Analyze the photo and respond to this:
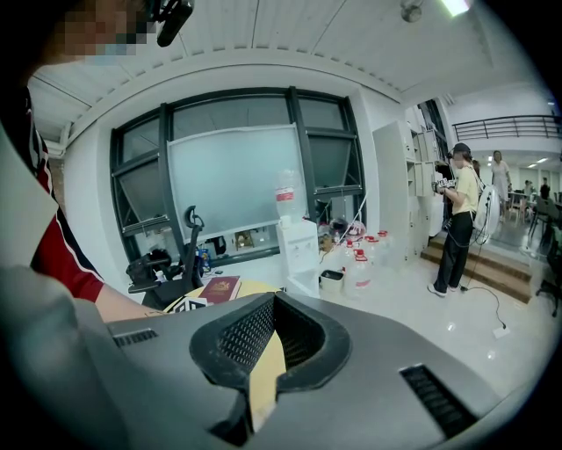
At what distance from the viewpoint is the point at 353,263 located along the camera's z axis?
1.13 m

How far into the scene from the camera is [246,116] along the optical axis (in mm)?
1401

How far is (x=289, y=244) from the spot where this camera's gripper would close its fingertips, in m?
0.97

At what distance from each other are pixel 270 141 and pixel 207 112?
3.076 feet

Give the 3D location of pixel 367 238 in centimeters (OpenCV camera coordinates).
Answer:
(105.1, 16.0, 142.8)

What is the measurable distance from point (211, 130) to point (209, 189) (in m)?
0.77

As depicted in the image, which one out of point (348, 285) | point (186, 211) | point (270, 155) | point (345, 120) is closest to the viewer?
point (186, 211)

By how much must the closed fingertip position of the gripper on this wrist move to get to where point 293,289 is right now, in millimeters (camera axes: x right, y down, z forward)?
(123, 491, 952)

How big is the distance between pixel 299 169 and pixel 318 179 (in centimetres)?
37.6

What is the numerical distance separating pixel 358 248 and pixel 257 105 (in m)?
2.15

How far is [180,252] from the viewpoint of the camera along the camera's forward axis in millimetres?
1342

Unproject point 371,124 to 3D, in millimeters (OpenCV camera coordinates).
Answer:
(1251, -1375, 1339)

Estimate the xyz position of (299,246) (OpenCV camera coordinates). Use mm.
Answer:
(166, 177, 1093)

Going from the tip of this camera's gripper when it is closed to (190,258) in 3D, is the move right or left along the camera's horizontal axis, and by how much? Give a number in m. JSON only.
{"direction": "left", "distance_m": 0.647}

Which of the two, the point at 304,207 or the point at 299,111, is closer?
the point at 304,207

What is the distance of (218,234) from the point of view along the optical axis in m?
1.51

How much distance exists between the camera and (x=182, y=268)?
4.582 ft

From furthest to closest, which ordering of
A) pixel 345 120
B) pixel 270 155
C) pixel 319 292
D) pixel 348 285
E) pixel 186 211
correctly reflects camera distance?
pixel 345 120
pixel 270 155
pixel 319 292
pixel 348 285
pixel 186 211

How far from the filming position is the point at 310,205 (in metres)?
1.62

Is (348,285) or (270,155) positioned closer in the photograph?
(348,285)

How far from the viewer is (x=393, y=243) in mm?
1414

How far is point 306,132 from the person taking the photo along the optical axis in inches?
56.43

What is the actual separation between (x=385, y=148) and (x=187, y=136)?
7.828 feet

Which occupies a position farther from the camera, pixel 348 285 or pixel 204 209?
pixel 204 209

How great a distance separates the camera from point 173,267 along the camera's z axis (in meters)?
1.35

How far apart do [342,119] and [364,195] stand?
4.208ft

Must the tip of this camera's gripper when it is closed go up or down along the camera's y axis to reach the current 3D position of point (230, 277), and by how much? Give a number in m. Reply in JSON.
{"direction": "down", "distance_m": 0.204}
